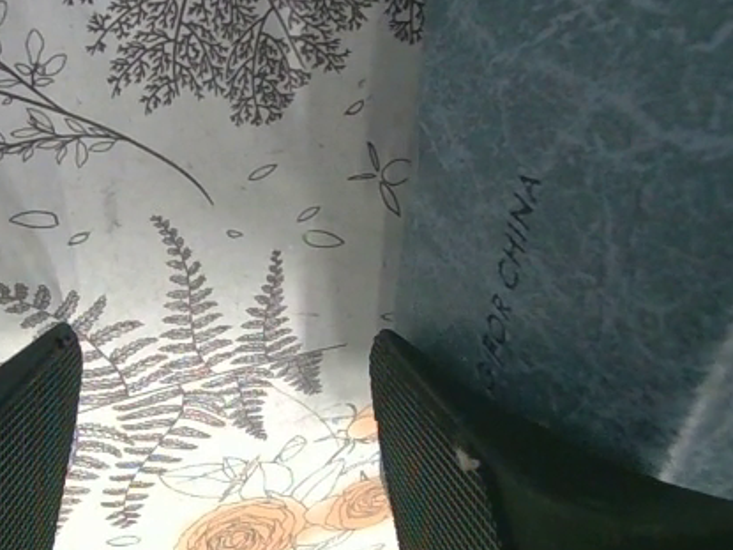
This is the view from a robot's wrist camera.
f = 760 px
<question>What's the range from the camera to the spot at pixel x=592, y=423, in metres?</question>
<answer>0.101 metres.</answer>
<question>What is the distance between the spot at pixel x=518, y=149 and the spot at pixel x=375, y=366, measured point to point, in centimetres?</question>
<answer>6.1 centimetres.</answer>
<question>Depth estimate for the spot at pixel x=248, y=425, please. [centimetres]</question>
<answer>19.2 centimetres.</answer>
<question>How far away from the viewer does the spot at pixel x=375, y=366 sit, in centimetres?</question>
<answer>14.9 centimetres.</answer>
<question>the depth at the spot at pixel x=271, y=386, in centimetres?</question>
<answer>18.5 centimetres.</answer>
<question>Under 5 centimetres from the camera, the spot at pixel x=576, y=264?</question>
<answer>No.</answer>
